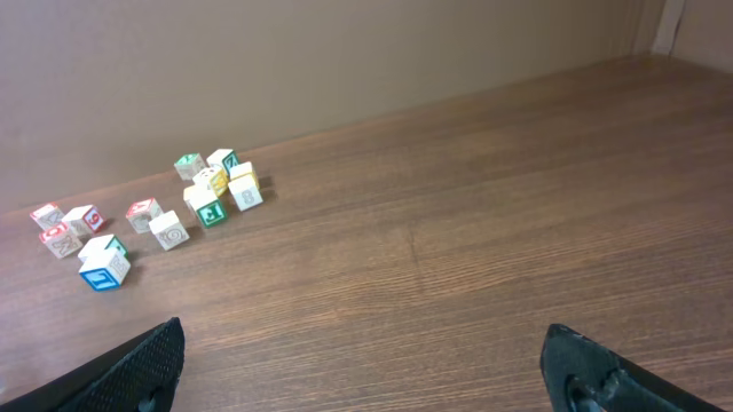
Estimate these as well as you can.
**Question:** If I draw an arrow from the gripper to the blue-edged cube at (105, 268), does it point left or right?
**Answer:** Left

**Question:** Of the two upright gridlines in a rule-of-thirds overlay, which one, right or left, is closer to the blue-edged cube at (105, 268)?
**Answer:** Left

